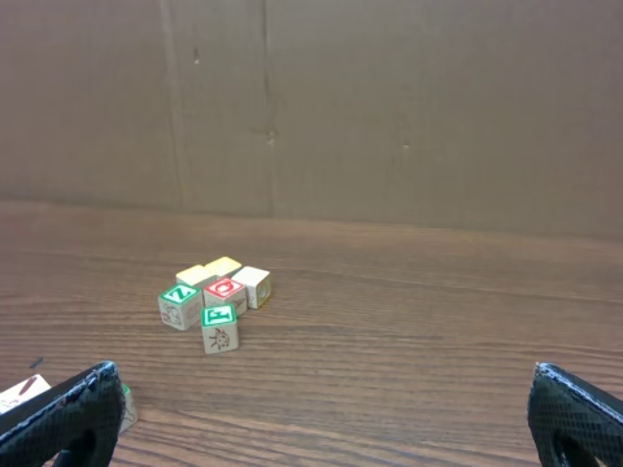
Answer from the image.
Operator: If the white block at (11,395) were mistakenly moved to exactly where the white cube at (225,292) is, would it shift to the right or left?
Robot: Right
Operator: If an outpainting tool extended the scene outward past the white block at (11,395), away from the white cube at (225,292), which border would grow, right or left?
Robot: Left
